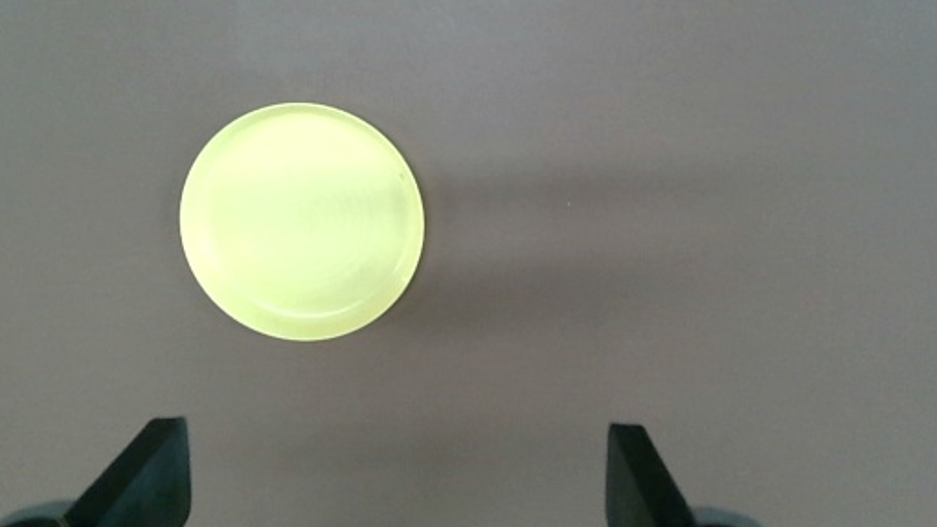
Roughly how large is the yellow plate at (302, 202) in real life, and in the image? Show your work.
Real size: about 18.7 cm
Edges: (180, 221), (423, 221)
Size in pixels = 423 - 180 = 243 px
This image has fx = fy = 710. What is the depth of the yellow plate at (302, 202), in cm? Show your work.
Depth = focal length * real size / size in pixels = 710 * 18.7 / 243 = 54.6 cm
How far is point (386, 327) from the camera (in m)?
0.57
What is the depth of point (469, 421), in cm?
58.1
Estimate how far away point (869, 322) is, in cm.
57.2
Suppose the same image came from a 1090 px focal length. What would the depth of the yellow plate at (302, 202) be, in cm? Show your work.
Depth = focal length * real size / size in pixels = 1090 * 18.7 / 243 = 83.9 cm
